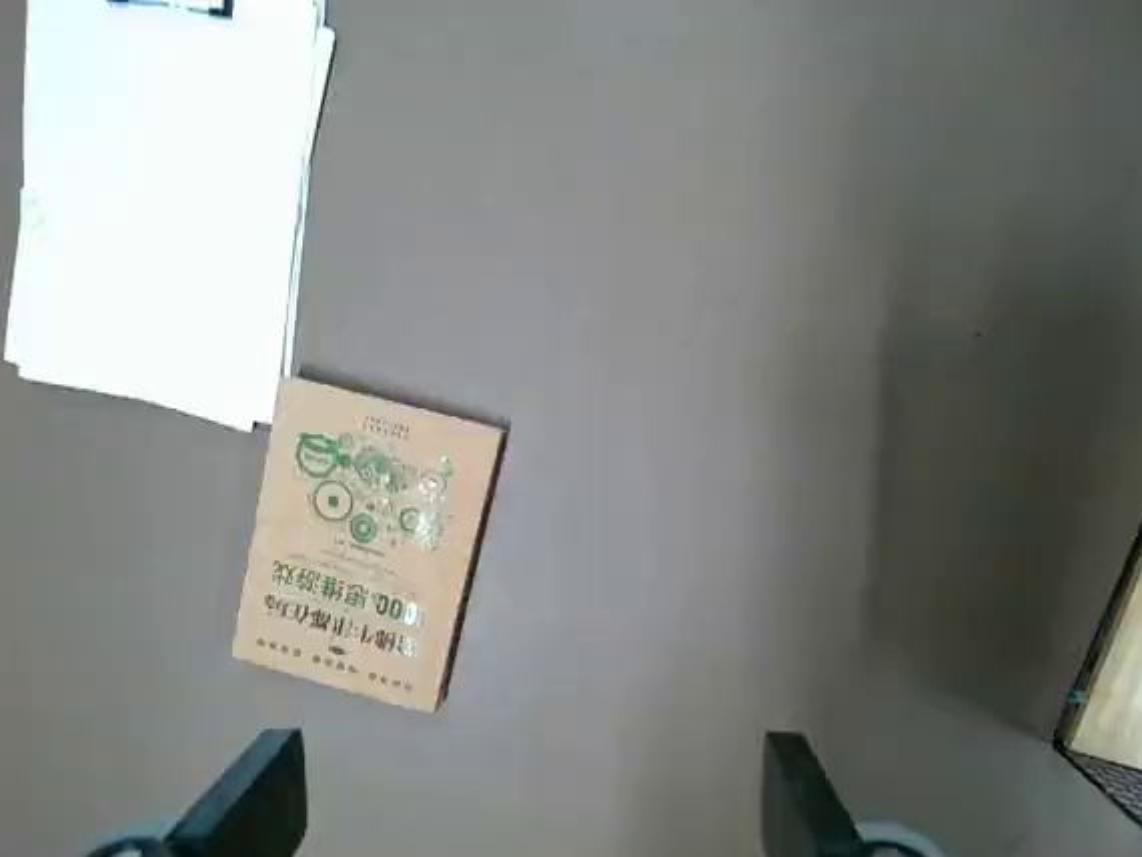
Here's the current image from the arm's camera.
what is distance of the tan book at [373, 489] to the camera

approximately 587 mm

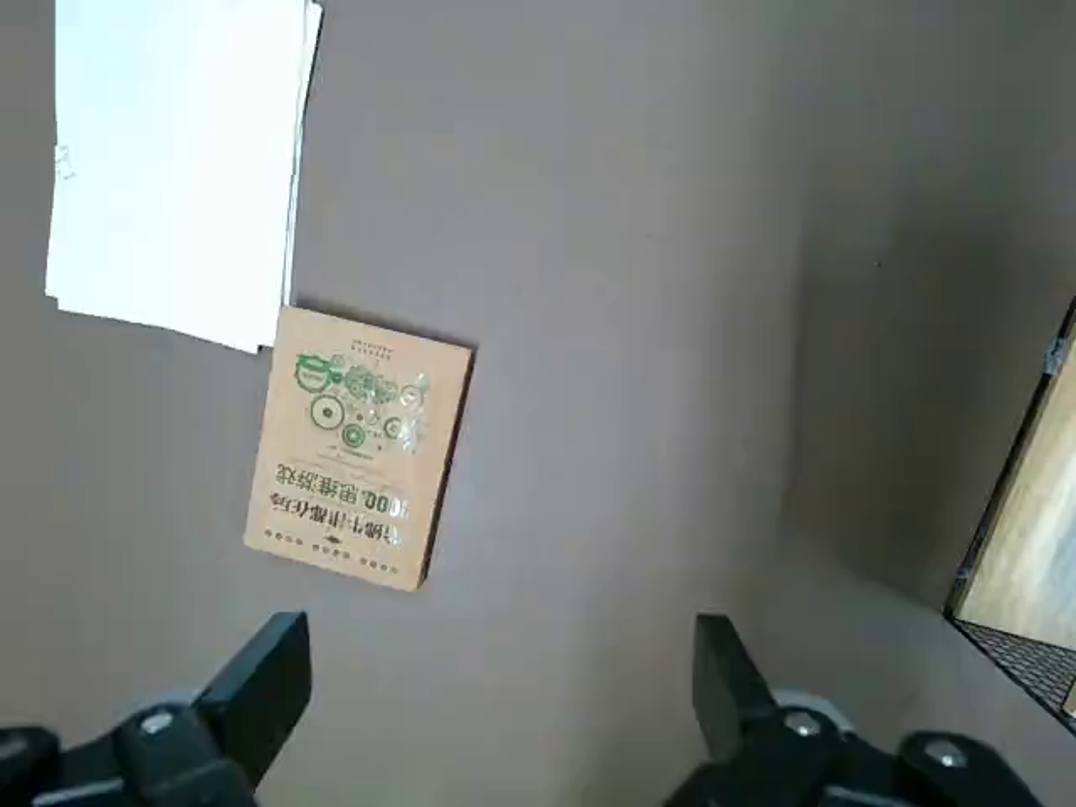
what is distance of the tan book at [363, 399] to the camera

approximately 574 mm

